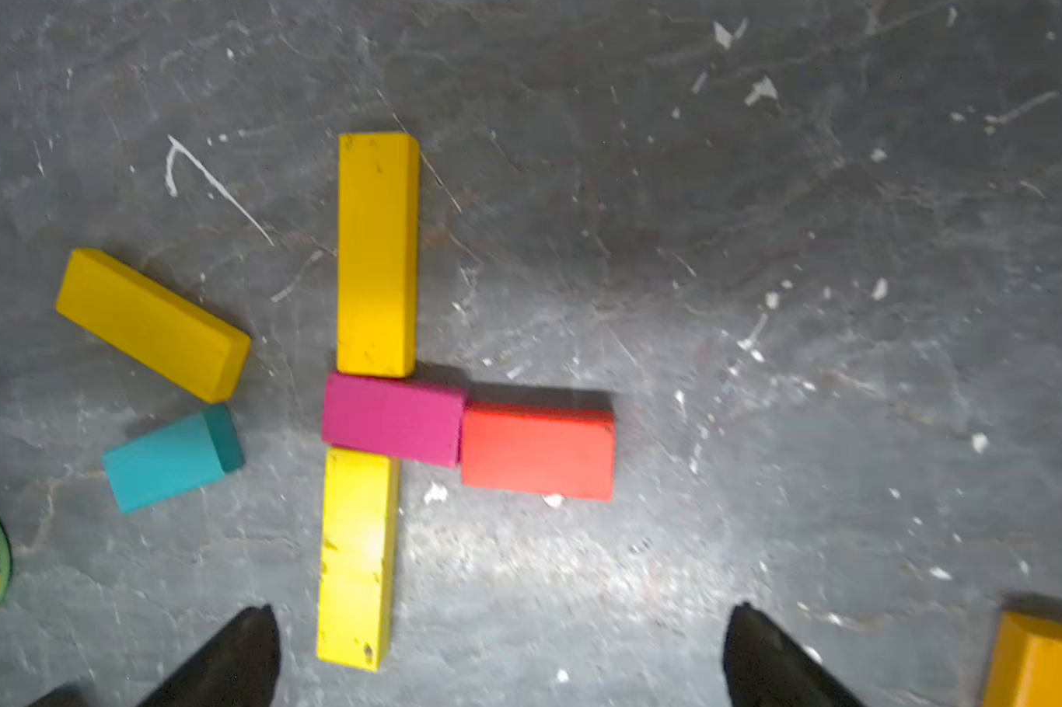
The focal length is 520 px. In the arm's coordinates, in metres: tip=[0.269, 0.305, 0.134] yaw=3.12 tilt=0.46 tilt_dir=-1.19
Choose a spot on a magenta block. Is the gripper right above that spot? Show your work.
Magenta block: pixel (393, 418)
Where the gripper would land: (573, 463)
Error right in the image ≈ -0.073 m
Error up in the image ≈ 0.013 m
Image right, in the arm's axes = (cos(yaw), sin(yaw)) = (cos(3.12), sin(3.12)) = (-1.000, 0.022)
Image up, in the arm's axes = (-sin(yaw), cos(yaw)) = (-0.022, -1.000)
Move = error right × image right + error up × image up = -0.073 × (-1.000, 0.022) + 0.013 × (-0.022, -1.000) = (0.073, -0.015) m
Target = tip + move = (0.269, 0.305) + (0.073, -0.015) = (0.342, 0.290) m
Length of the move = √(0.073² + (-0.015)²) = 0.075 m
Lined up (within 0.02 m)? 0.075 ≥ 0.02, so no
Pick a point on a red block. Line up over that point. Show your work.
Red block: pixel (532, 451)
Where the gripper would land: (573, 463)
Error right in the image ≈ -0.016 m
Error up in the image ≈ 0.004 m
Image right, in the arm's axes = (cos(yaw), sin(yaw)) = (cos(3.12), sin(3.12)) = (-1.000, 0.022)
Image up, in the arm's axes = (-sin(yaw), cos(yaw)) = (-0.022, -1.000)
Move = error right × image right + error up × image up = -0.016 × (-1.000, 0.022) + 0.004 × (-0.022, -1.000) = (0.016, -0.004) m
Target = tip + move = (0.269, 0.305) + (0.016, -0.004) = (0.285, 0.301) m
Length of the move = √(0.016² + (-0.004)²) = 0.016 m
Lined up before moving (within 0.02 m)? 0.016 < 0.02, so yes
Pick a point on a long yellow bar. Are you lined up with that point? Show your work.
Long yellow bar: pixel (186, 343)
Where the gripper would land: (573, 463)
Error right in the image ≈ -0.172 m
Error up in the image ≈ 0.039 m
Image right, in the arm's axes = (cos(yaw), sin(yaw)) = (cos(3.12), sin(3.12)) = (-1.000, 0.022)
Image up, in the arm's axes = (-sin(yaw), cos(yaw)) = (-0.022, -1.000)
Move = error right × image right + error up × image up = -0.172 × (-1.000, 0.022) + 0.039 × (-0.022, -1.000) = (0.171, -0.043) m
Target = tip + move = (0.269, 0.305) + (0.171, -0.043) = (0.440, 0.262) m
Length of the move = √(0.171² + (-0.043)²) = 0.176 m
Lined up (within 0.02 m)? 0.176 ≥ 0.02, so no
